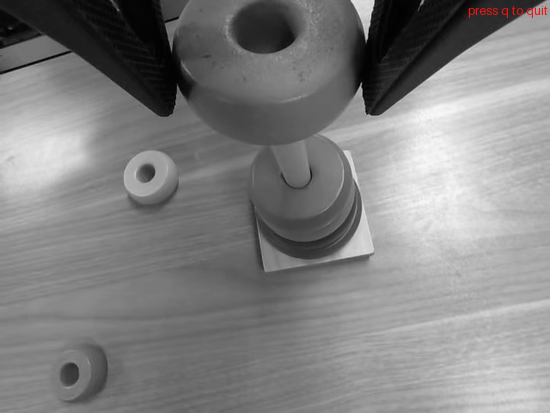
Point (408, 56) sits 6.6 centimeters from the camera.
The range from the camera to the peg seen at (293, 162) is 15.5 centimeters.
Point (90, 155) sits 33.9 centimeters from the camera.
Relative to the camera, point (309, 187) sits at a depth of 18.4 centimeters.
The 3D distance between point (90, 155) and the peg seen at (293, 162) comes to 26.9 centimeters.
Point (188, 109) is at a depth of 33.0 centimeters.
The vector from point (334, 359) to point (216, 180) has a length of 17.6 centimeters.
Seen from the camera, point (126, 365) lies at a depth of 27.7 centimeters.
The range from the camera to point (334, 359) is 24.9 centimeters.
